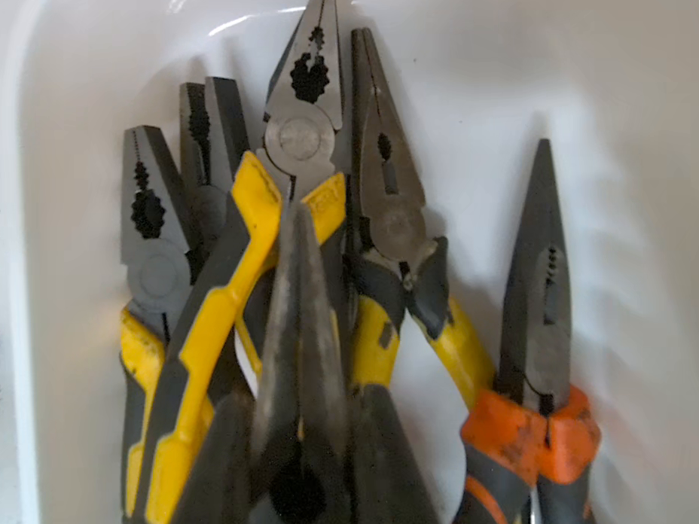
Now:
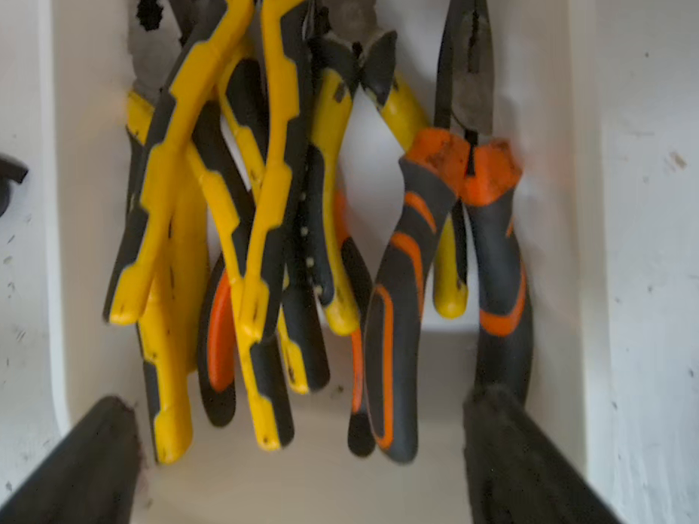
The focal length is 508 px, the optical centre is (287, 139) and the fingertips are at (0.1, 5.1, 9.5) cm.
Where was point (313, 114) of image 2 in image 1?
[354, 358]
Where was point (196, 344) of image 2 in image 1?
out of view
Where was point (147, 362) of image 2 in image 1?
out of view
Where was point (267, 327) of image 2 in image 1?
out of view
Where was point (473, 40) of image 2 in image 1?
[549, 282]
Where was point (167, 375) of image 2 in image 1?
out of view
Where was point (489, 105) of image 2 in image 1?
[565, 354]
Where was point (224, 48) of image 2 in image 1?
[246, 289]
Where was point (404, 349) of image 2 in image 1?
out of view
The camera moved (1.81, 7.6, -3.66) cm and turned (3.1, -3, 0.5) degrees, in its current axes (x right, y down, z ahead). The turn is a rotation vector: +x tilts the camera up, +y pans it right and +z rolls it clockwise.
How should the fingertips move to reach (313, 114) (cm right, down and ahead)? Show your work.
Same point in image 1: (354, 358)
Lens distortion: small
With the camera's turn undone = (354, 358) rotated by (-3.1, 3, -0.5) degrees = (385, 393)
Parallax in y = 393 - 114 = 279 px
Pixels from centre = 393 - 139 = 254 px
Depth = (focal length * move down - pixels from centre * move ahead) / parallax = (508 * 7.6 - 254 * (-3.66)) / 279 = (3860.8 - (-929.64)) / 279 = 4790.44 / 279 = 17.2 cm
Right of the camera = (x - centre x) * depth / focal length = (313 - 287) * 17.2 / 508 = 0.9 cm
Down from the camera = (y - centre y) * depth / focal length = (114 - 139) * 17.2 / 508 = -0.8 cm
Offset = (right, down, depth) - fingertips = (0.9, -0.8, 17.2) - (0.1, 5.1, 9.5) = (0.8, -5.9, 7.7) cm
Between the fingers? no
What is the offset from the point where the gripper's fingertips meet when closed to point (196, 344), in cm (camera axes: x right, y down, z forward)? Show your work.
Same point in image 1: out of view, so can't triangulate
Depth: about 19.2 cm
Right of the camera: about -3.5 cm
Down from the camera: about 7.2 cm
Offset = (right, down, depth) - fingertips = (-3.5, 7.2, 19.2) - (0.1, 5.1, 9.5) = (-3.6, 2.1, 9.7) cm
Between the fingers? no
